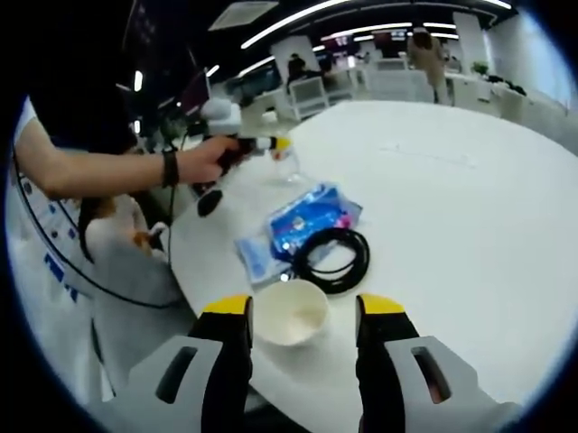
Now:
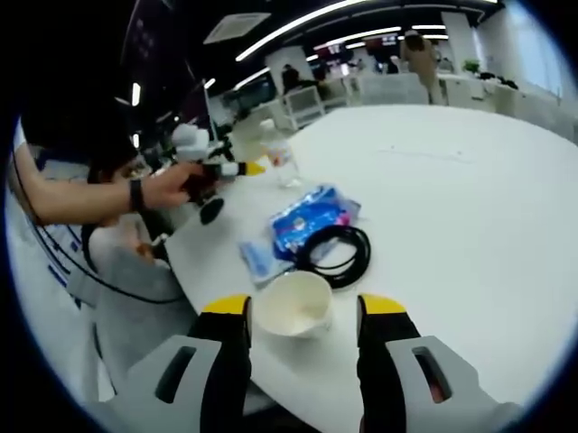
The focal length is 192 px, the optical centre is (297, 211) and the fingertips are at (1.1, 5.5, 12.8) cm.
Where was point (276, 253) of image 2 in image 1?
[274, 253]
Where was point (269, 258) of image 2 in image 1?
[266, 258]
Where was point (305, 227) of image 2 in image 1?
[304, 228]
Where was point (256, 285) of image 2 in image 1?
[253, 286]
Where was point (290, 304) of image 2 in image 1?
[286, 313]
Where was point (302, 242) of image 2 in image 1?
[301, 243]
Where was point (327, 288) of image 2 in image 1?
[323, 297]
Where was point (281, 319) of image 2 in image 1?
[277, 328]
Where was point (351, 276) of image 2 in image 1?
[349, 282]
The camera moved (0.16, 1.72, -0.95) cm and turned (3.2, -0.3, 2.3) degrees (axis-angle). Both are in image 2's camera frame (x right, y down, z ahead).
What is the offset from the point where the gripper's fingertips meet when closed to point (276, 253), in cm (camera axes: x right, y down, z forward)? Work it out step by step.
Same point in image 1: (274, 253)
Lens distortion: small
Without the rotation = (274, 253) rotated by (-3.2, 0.3, -2.3) degrees = (277, 265)
Disparity in y = 265 - 253 = 12 px
Pixels from centre = 265 - 211 = 54 px
Depth = (focal length · move down - pixels from centre · move ahead) / disparity = (192 · 1.72 - 54 · (-0.95)) / 12 = (330.24 - (-51.3)) / 12 = 381.54 / 12 = 31.8 cm
Right of the camera = (x - centre x) · depth / focal length = (276 - 297) · 31.8 / 192 = -3.5 cm
Down from the camera = (y - centre y) · depth / focal length = (253 - 211) · 31.8 / 192 = 7.0 cm
Offset = (right, down, depth) - fingertips = (-3.5, 7.0, 31.8) - (1.1, 5.5, 12.8) = (-4.6, 1.5, 19.0) cm
Between the fingers? no
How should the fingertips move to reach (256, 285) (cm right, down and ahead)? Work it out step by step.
Same point in image 1: (253, 286)
Lens distortion: small
Without the rotation = (253, 286) rotated by (-3.2, 0.3, -2.3) degrees = (256, 300)
Disparity in y = 300 - 285 = 15 px
Pixels from centre = 300 - 211 = 89 px
Depth = (focal length · move down - pixels from centre · move ahead) / disparity = (192 · 1.72 - 89 · (-0.95)) / 15 = (330.24 - (-84.55)) / 15 = 414.79 / 15 = 27.7 cm
Right of the camera ≈ -6.3 cm
Down from the camera ≈ 11.5 cm
Offset = (right, down, depth) - fingertips = (-6.3, 11.5, 27.7) - (1.1, 5.5, 12.8) = (-7.4, 6.0, 14.9) cm
Between the fingers? no
